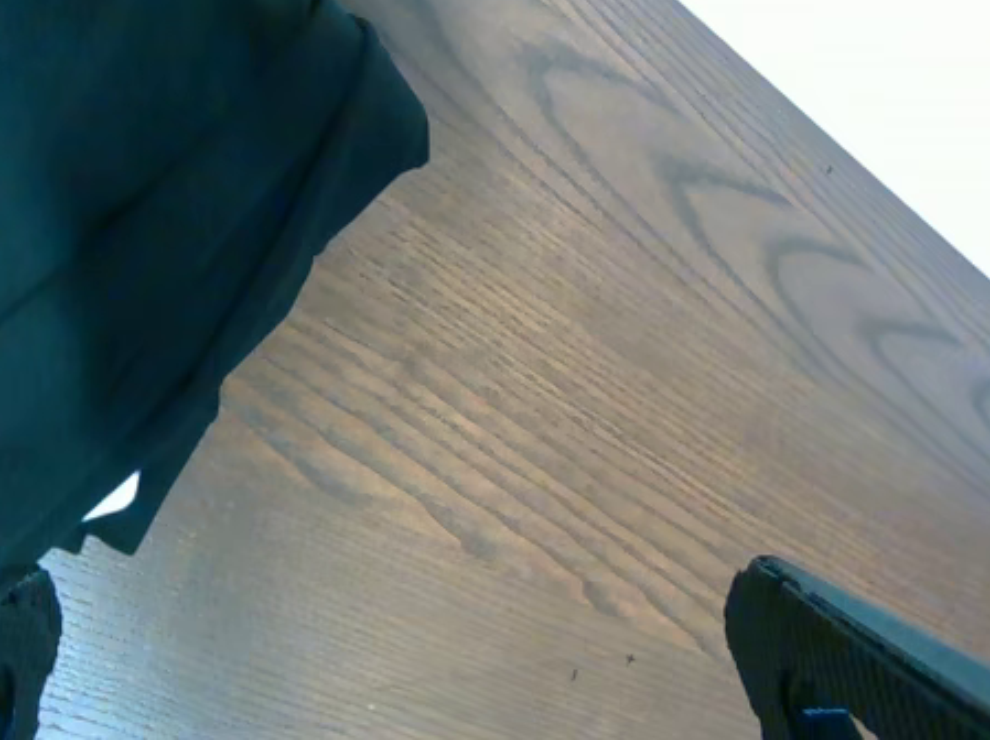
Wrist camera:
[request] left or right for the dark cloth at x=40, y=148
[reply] left
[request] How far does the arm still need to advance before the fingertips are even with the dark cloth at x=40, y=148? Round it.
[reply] 13 centimeters
